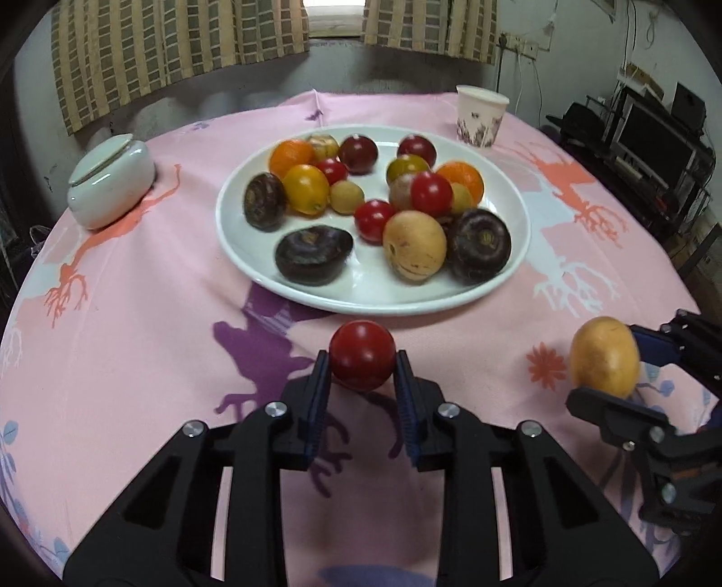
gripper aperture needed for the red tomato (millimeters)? 29mm
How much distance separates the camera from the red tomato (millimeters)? 114mm
